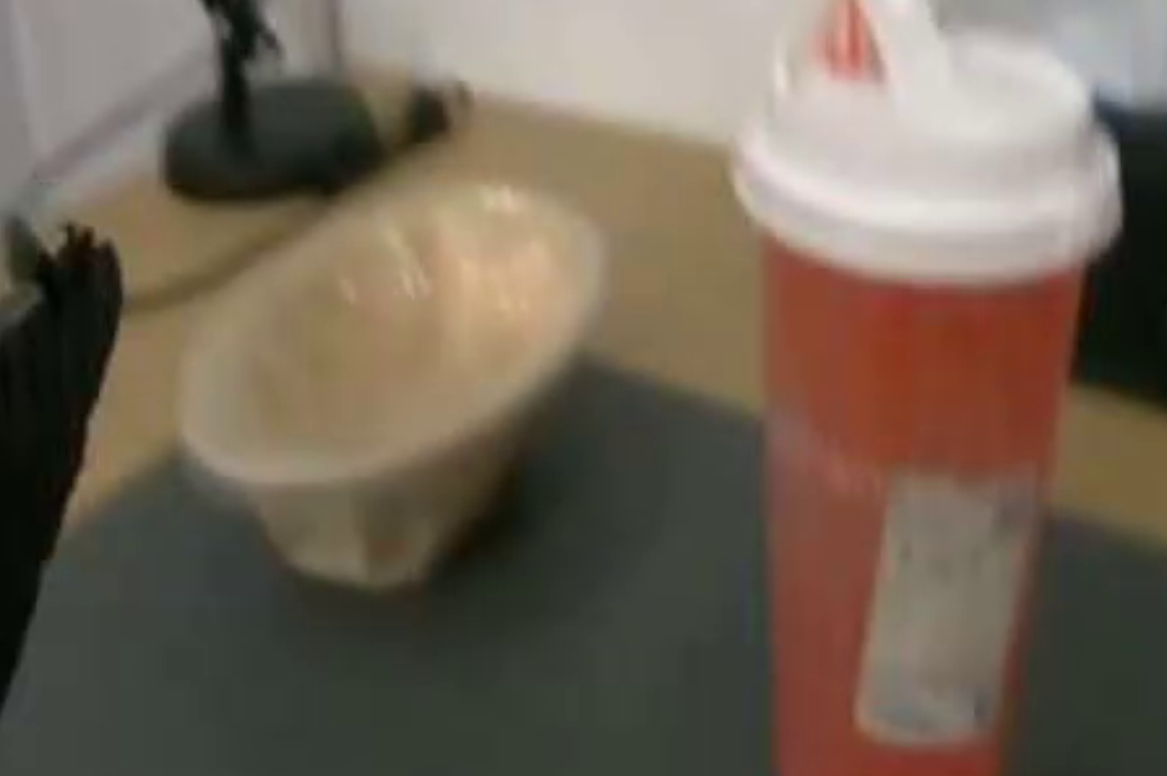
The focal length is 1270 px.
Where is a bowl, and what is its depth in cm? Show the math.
Pixel: (368, 384)
Edge pixels: (273, 539), (479, 183)
Apparent span = √((479 − 273)² + (539 − 183)²) = 411 px
Real span ≈ 18.2 cm
Distance from the camera = focal length × real span ÷ apparent span = 1270 × 18.2 ÷ 411 = 56.2 cm
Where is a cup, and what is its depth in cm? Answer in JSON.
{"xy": [931, 201], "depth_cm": 27.4}
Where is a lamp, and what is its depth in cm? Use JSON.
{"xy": [272, 136], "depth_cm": 81.2}
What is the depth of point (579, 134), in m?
0.87
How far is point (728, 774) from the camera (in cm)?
41.5
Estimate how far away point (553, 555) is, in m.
0.51
